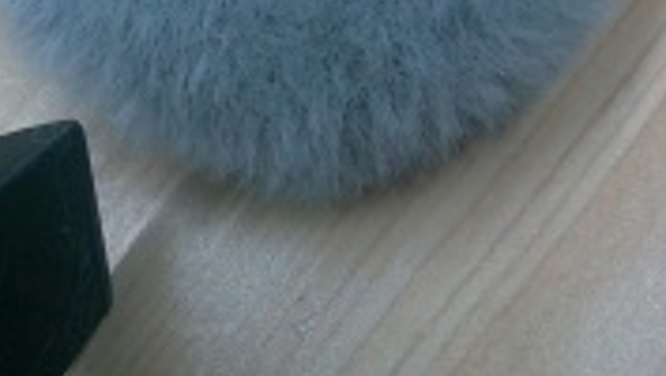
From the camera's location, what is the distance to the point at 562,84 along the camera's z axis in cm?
10.1

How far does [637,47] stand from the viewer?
103 mm

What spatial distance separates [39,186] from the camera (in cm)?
7.8

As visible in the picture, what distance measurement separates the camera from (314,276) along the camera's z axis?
9.7 cm

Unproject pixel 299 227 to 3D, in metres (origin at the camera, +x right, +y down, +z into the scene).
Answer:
(-0.004, 0.005, 0.100)

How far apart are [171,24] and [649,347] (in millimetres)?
65

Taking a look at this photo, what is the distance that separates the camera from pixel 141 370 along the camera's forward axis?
0.10m

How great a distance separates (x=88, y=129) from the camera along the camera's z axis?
9.9 cm

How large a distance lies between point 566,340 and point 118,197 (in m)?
0.06

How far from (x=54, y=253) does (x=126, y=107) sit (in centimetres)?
2.0

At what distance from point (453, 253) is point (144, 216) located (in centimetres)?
3.8

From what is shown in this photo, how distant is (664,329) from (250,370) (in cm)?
4.7

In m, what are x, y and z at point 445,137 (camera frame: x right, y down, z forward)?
(0.013, -0.006, 0.095)

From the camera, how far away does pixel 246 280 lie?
0.10 metres

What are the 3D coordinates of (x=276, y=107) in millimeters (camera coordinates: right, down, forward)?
(-6, -9, 89)

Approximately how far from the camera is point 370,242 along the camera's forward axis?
98 mm

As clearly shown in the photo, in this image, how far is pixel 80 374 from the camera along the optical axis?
9.7cm
